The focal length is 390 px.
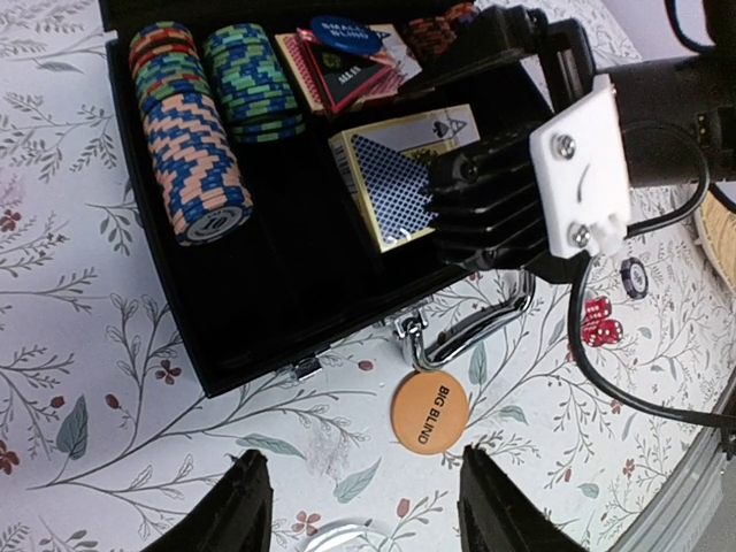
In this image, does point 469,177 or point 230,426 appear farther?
point 230,426

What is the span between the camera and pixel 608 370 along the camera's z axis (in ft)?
0.880

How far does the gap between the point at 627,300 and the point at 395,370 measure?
0.779ft

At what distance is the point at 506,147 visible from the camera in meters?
0.089

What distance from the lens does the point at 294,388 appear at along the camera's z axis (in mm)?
189

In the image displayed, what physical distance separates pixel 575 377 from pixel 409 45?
0.886 ft

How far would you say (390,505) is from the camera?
0.188m

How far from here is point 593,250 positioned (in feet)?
0.340

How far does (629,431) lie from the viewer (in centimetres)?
26.3

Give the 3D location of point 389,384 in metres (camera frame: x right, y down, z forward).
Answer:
(0.013, 0.062, 0.206)

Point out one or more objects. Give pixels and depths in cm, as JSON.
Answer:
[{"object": "orange disc", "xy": [428, 414], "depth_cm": 20.5}]

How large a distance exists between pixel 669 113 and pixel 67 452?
0.997 ft

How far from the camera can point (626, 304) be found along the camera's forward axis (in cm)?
29.6

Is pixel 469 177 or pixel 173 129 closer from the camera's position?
pixel 469 177

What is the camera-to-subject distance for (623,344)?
0.283 meters

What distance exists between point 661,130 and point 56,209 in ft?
0.941

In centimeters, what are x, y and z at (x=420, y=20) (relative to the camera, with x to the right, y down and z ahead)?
(4.0, -17.9, 24.0)

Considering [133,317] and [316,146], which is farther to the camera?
[316,146]
